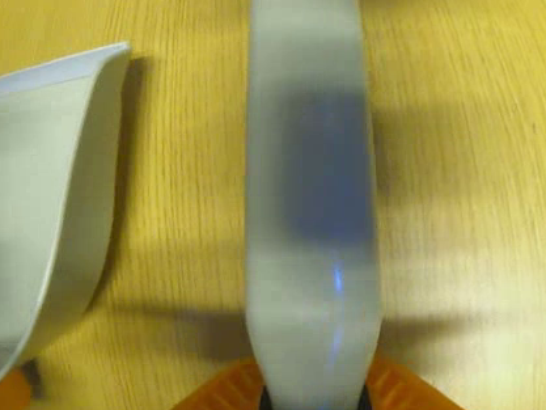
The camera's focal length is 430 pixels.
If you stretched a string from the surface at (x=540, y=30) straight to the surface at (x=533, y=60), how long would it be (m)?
0.019

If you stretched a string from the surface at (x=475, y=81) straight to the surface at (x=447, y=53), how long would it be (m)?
0.018

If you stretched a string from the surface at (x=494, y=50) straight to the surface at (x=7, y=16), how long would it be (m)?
0.277

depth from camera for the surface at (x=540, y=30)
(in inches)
5.5

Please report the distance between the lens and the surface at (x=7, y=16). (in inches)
8.0

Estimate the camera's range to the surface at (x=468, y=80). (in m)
0.144

